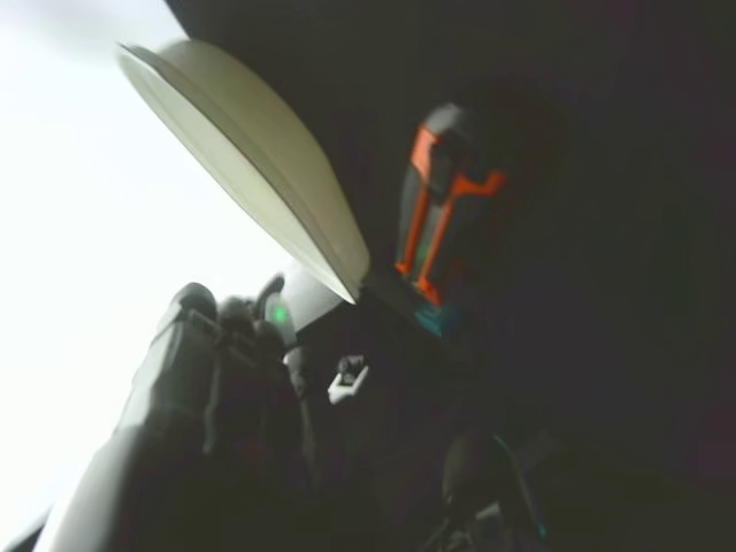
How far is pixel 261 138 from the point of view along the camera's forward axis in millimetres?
182

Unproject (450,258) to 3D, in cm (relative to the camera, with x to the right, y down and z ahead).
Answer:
(2.9, -2.2, 16.2)

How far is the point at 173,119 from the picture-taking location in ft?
0.882

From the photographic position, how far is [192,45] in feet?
0.625

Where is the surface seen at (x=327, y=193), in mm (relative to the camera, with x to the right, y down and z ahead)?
(-28, -66, 221)

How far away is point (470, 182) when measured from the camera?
114mm

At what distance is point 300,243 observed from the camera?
0.400 m

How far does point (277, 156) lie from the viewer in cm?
18.8

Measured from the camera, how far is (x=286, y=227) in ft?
1.297

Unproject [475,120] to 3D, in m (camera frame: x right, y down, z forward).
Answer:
(0.024, -0.048, 0.097)

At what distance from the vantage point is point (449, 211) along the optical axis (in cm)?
13.2

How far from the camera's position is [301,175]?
0.658 ft
